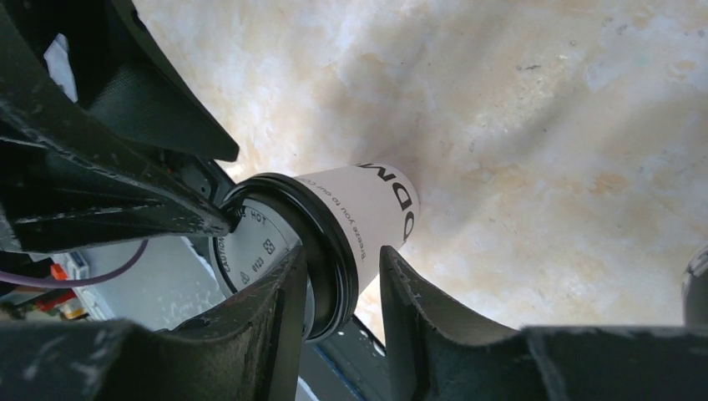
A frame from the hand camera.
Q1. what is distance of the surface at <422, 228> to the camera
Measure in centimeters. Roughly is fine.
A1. Maybe 26 cm.

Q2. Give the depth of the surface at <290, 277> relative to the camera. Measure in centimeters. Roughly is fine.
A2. Estimated at 11 cm.

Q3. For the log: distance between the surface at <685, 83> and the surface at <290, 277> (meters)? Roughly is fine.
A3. About 0.19 m apart.

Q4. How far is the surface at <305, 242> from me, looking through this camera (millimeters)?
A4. About 153 mm from the camera.

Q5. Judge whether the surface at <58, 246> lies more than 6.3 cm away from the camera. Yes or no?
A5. yes

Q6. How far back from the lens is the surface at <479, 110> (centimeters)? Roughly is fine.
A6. Its depth is about 21 cm.

